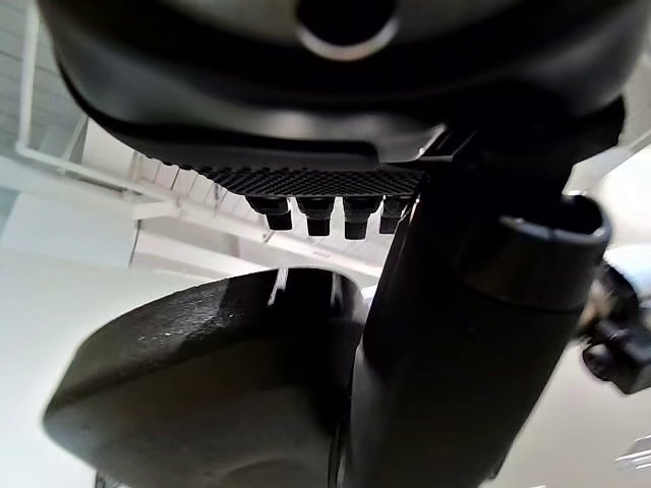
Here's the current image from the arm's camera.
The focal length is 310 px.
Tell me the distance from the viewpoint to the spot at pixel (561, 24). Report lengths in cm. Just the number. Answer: 4.2
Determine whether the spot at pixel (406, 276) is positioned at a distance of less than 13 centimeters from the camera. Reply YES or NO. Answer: YES
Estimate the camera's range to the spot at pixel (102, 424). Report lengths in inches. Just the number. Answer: 4.1
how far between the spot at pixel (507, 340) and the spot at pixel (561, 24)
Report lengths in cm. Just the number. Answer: 5.4
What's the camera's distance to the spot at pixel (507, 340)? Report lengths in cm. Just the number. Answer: 6.3
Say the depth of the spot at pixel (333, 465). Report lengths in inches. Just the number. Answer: 4.5
